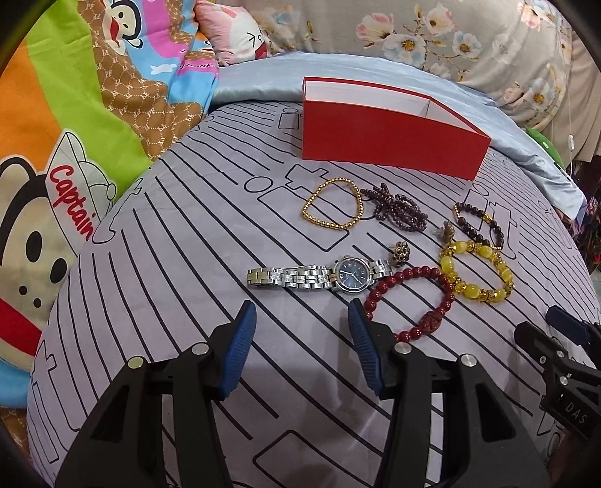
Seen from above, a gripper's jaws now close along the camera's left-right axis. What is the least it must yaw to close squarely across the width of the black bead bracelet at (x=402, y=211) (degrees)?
around 55 degrees
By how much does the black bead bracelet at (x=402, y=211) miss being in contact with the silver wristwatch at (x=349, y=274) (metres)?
around 0.044 m
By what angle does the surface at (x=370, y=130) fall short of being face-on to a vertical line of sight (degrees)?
around 88 degrees
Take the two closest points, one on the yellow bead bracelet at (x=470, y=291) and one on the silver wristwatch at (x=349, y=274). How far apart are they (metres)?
around 0.044 m
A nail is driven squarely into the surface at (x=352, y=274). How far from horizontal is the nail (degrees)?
around 82 degrees
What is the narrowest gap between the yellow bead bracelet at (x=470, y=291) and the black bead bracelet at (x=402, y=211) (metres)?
around 0.024 m
